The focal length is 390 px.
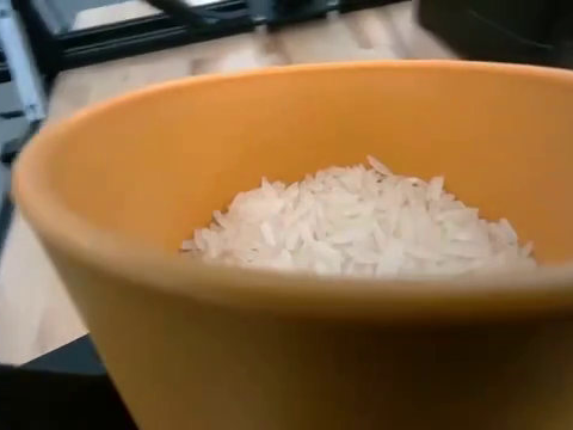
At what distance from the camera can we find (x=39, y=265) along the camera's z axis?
379 mm

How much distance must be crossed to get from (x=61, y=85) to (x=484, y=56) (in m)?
0.563

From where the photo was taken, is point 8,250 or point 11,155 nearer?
point 8,250

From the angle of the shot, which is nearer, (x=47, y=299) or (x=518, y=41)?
(x=47, y=299)

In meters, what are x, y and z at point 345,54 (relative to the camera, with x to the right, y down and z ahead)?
(0.079, -0.214, 0.520)

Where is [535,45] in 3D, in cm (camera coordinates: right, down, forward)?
(25.6, -17.4, 39.5)

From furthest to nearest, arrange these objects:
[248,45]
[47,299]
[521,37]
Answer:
[248,45] → [521,37] → [47,299]

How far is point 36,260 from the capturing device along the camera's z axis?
38.3cm

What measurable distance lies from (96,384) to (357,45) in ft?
1.807

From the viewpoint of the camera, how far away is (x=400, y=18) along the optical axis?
55.6 cm

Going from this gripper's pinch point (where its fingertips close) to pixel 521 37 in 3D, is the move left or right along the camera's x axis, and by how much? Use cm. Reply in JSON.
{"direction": "right", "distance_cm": 23.3}

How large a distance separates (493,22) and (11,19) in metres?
0.584

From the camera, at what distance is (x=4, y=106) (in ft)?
1.797

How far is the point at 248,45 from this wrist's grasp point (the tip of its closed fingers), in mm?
525

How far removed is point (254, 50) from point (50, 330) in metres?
0.424

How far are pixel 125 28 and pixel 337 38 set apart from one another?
1.052 ft

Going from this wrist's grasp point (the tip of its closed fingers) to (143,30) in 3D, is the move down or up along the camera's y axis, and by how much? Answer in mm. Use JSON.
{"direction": "up", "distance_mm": 299}

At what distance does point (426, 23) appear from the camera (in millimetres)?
525

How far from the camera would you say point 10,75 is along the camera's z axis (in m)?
0.576

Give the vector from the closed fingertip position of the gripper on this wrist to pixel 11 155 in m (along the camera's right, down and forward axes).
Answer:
(-0.342, -0.090, 0.362)

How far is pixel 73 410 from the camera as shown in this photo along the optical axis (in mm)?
49

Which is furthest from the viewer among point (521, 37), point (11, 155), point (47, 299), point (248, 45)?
point (248, 45)

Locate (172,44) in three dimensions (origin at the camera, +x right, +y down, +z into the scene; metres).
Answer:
(-0.168, -0.251, 0.579)

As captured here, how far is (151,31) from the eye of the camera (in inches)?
23.27

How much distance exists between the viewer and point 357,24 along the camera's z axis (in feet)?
1.838

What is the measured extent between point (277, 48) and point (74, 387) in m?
0.559
